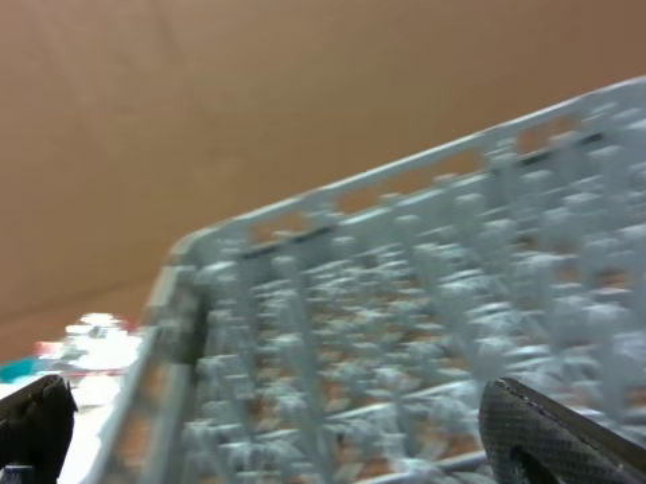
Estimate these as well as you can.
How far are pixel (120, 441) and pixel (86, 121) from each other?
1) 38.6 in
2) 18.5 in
2
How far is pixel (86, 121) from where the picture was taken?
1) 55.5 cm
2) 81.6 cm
1
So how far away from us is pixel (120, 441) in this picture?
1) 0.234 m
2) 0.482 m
1
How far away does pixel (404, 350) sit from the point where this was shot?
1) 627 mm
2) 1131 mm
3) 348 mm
3
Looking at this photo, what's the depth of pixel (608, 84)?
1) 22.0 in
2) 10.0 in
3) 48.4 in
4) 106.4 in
1
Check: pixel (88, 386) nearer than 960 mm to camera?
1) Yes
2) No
1
